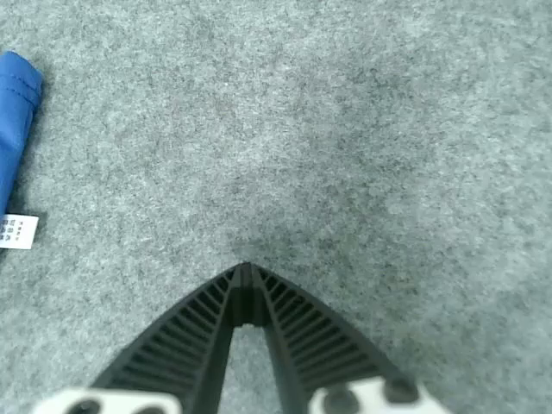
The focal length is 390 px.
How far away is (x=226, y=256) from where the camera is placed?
0.16m

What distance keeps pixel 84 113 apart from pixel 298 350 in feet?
0.49

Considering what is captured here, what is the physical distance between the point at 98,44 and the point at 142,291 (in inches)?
4.76

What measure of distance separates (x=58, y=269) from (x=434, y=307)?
0.494 feet

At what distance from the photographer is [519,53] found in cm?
16.3

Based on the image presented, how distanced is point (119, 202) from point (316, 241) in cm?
8.5

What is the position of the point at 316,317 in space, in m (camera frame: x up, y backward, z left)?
(-0.030, -0.105, -0.011)

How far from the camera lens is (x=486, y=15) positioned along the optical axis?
16.8cm

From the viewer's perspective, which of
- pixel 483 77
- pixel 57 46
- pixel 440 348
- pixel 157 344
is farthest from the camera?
pixel 57 46

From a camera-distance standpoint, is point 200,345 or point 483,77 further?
point 483,77

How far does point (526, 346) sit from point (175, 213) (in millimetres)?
141

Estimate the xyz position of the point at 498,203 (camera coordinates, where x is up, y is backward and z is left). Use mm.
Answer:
(1, -150, -86)

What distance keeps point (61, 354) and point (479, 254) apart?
0.546 feet

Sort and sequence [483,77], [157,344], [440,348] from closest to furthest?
[157,344] < [440,348] < [483,77]

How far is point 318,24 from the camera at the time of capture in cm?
17.7

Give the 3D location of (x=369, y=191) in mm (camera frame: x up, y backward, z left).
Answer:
(6, -157, -38)

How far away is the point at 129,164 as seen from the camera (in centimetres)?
17.1

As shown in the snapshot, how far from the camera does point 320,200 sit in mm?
158

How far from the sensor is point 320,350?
0.09m

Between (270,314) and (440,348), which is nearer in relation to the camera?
(270,314)

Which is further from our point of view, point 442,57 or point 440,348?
point 442,57

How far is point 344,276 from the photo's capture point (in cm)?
15.0

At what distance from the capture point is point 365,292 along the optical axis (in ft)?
0.49
